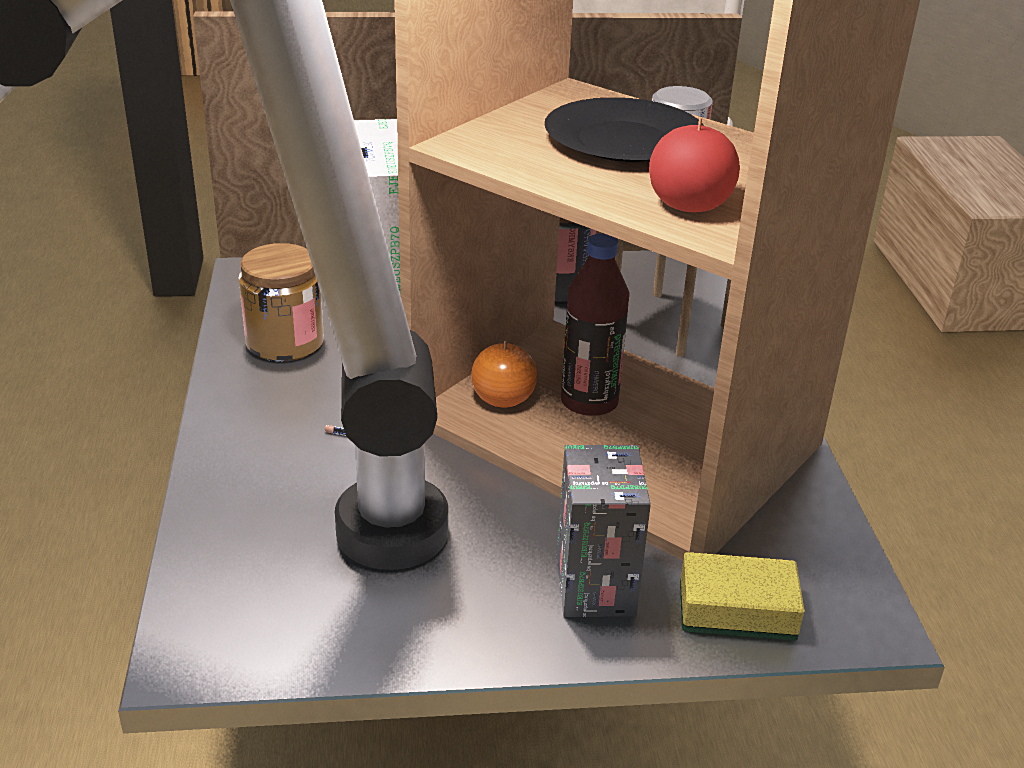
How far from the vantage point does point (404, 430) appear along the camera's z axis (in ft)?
3.312

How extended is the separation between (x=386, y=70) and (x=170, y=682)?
0.878m

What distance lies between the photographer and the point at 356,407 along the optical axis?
0.991 m

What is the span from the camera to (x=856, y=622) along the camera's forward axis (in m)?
1.053

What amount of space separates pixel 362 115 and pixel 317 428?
1.692 ft

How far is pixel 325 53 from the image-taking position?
2.795 ft

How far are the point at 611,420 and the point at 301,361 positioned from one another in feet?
1.185

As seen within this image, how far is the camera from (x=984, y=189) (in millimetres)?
2600

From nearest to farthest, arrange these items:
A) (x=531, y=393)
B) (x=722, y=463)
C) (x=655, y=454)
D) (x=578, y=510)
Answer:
(x=578, y=510) → (x=722, y=463) → (x=655, y=454) → (x=531, y=393)

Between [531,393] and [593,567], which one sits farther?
[531,393]

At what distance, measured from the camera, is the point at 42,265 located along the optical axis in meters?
2.754

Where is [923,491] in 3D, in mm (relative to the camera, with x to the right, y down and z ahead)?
(740, 193, 2177)

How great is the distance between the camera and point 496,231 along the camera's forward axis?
126.7cm

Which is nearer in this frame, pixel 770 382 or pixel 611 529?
pixel 611 529

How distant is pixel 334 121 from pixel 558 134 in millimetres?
291

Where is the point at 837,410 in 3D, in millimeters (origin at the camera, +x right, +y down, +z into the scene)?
(640, 52, 2381)

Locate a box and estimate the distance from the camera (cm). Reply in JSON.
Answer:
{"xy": [602, 530], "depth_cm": 99.2}

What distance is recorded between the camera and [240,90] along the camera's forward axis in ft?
5.097

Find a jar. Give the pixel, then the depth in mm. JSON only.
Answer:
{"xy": [280, 302], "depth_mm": 1315}
